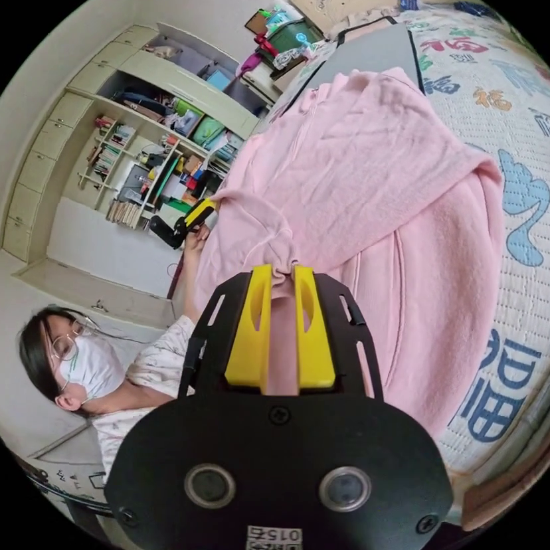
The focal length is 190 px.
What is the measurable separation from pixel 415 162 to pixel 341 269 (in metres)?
0.163

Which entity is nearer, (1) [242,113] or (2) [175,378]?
(2) [175,378]

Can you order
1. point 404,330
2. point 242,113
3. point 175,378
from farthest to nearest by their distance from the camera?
point 242,113 → point 175,378 → point 404,330

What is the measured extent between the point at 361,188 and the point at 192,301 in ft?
1.870

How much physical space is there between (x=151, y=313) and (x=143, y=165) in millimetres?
2292

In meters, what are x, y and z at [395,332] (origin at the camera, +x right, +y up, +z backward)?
(0.113, -0.055, -0.151)

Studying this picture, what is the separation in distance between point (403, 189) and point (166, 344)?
68.5 centimetres

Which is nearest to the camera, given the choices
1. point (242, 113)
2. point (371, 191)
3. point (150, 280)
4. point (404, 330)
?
point (404, 330)

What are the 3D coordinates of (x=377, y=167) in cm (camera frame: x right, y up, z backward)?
(13.4, 14.1, -20.2)

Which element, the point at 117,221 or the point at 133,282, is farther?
the point at 133,282

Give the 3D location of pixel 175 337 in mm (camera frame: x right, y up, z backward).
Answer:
(-329, -202, -551)

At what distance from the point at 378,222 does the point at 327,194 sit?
103 millimetres

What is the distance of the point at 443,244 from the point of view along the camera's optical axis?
13.5cm

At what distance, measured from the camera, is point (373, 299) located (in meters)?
0.171

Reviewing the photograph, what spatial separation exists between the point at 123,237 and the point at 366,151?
3.529m

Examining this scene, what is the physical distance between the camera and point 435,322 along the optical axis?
12.9 cm

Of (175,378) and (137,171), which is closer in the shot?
(175,378)

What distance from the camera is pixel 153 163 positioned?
2.179 metres

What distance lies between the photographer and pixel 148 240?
2.766m

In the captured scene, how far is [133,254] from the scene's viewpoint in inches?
105.70

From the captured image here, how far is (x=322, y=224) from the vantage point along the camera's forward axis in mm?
243

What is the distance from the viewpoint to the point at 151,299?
288.3 cm

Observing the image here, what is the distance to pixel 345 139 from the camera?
0.871 ft
